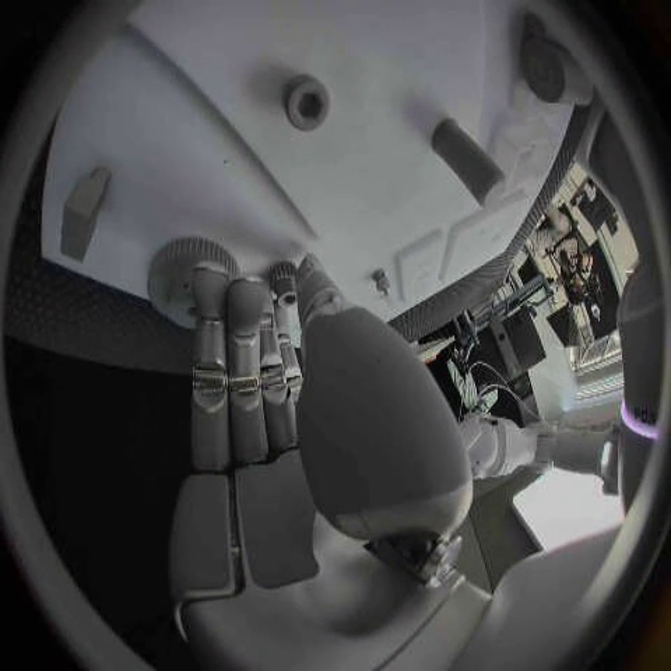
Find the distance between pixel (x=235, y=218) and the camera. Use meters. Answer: I'd say 0.085m.
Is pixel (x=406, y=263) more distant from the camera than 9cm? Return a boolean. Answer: true
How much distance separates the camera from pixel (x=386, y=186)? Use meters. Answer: Depth: 0.087m.
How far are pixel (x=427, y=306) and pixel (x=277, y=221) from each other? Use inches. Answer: Estimated: 13.4in.
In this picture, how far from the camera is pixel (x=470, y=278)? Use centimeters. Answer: Somewhere near 30.9cm.
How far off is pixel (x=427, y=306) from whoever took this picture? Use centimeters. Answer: 35.0cm from the camera.
